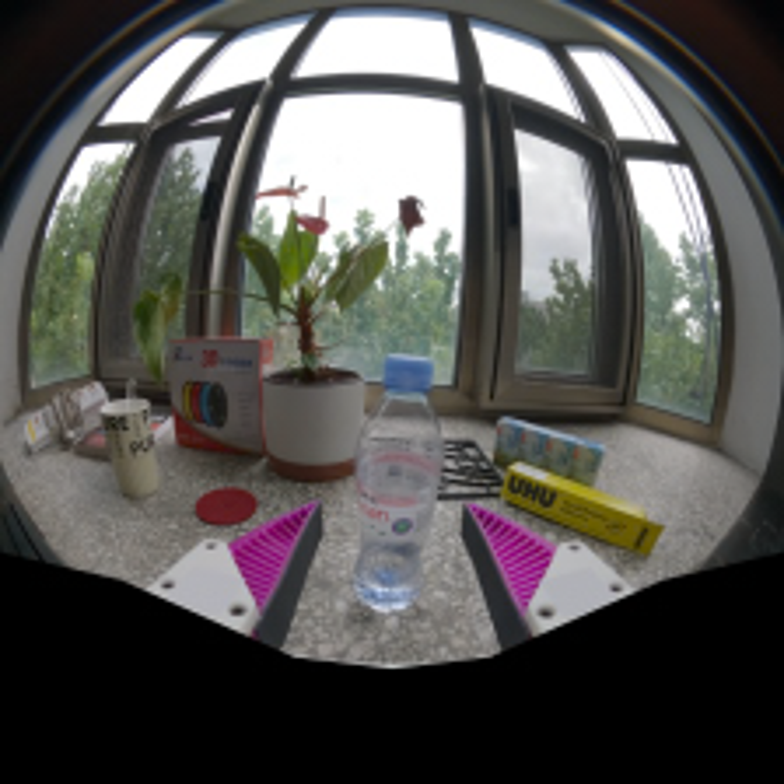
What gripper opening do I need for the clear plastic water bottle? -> 53 millimetres.
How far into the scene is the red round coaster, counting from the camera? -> 343 millimetres.
